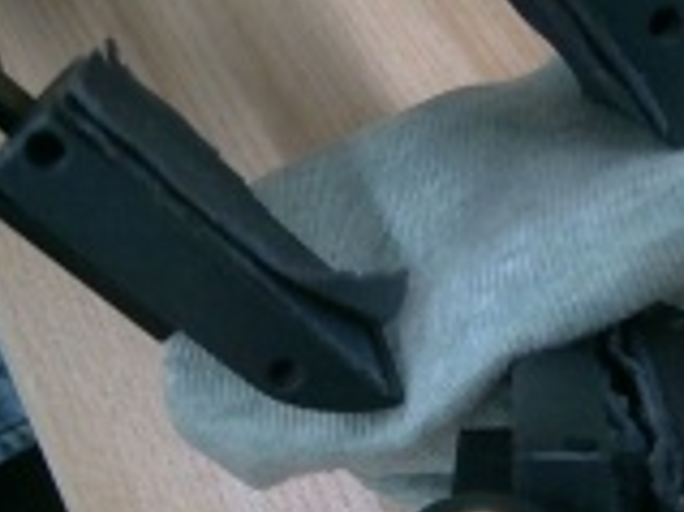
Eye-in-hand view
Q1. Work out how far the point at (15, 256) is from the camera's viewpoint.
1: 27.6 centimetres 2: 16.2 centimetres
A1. 2

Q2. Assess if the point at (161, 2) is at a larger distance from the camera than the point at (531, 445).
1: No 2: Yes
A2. 2

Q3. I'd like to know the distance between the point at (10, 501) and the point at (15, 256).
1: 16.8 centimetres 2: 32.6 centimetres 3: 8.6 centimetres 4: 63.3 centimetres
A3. 3

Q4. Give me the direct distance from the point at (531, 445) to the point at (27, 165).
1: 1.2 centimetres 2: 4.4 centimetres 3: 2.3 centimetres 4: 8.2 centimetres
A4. 2

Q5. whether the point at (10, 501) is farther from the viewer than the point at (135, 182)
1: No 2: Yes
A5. 2

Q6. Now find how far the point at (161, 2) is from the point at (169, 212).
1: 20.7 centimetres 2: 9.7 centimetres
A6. 2

